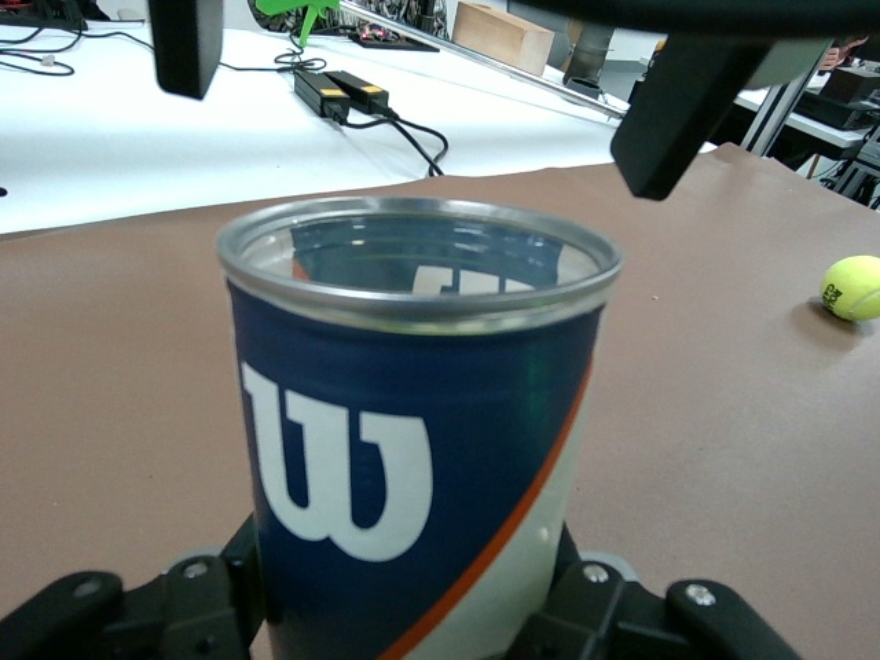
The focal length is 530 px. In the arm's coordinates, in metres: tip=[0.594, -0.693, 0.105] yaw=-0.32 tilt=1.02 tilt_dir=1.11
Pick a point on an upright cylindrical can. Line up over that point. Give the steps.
Upright cylindrical can: at (413, 426)
Spot straight below the gripper: below the image
Error right in the image ≈ -0.013 m
Error up in the image ≈ -0.037 m, after correcting for the viewing angle (in raw pixels, the point is above the landing spot)
Image right, in the arm's axes = (cos(yaw), sin(yaw)) = (cos(-0.32), sin(-0.32)) = (0.949, -0.315)
Image up, in the arm's axes = (-sin(yaw), cos(yaw)) = (0.315, 0.949)
Move = error right × image right + error up × image up = -0.013 × (0.949, -0.315) + (-0.037) × (0.315, 0.949) = (-0.024, -0.031) m
Goal = tip + move = (0.594, -0.693) + (-0.024, -0.031) = (0.570, -0.724) m
Length of the move = √((-0.024)² + (-0.031)²) = 0.039 m
Lined up before the move (within 0.02 m)? 0.039 ≥ 0.02, so no
